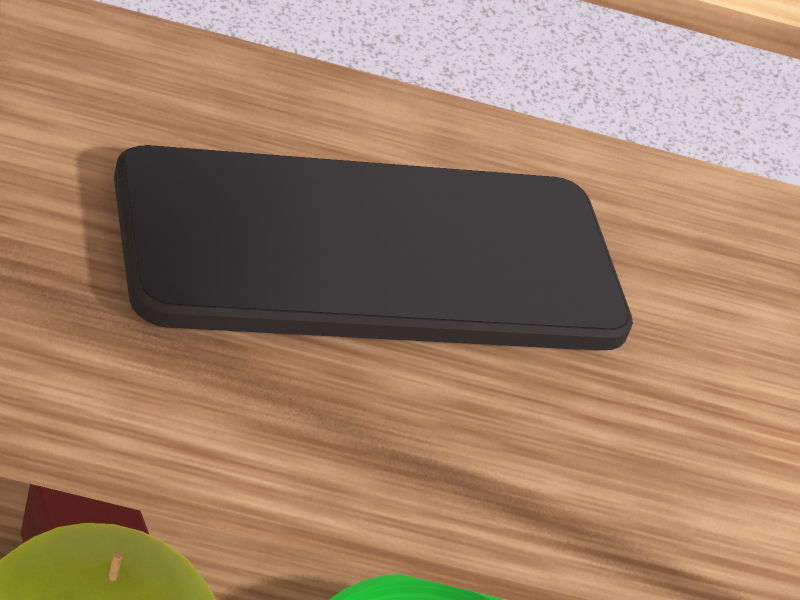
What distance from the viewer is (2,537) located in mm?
733

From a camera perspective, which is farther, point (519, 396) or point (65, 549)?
point (65, 549)

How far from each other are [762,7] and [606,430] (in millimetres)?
184

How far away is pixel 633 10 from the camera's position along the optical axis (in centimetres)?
42.7

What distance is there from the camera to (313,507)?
1.769ft

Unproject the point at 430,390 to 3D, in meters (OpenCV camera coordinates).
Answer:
(0.008, 0.024, 0.581)

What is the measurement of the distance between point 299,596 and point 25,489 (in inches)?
4.00

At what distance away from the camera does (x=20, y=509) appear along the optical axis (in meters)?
0.744

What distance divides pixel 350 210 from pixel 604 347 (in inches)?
3.20

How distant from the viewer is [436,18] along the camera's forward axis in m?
2.171

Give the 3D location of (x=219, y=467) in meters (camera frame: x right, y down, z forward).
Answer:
(-0.045, 0.042, 0.541)

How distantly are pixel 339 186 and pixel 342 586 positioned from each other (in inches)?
7.34

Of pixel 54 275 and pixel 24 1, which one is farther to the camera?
pixel 24 1

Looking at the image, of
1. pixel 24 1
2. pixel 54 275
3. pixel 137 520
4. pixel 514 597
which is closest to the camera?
pixel 514 597

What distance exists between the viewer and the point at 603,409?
0.592 meters

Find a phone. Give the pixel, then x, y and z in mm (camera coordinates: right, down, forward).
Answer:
(364,250), at (-10, -14, 604)

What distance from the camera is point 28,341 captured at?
21.95 inches

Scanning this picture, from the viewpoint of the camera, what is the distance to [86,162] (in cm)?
61.5
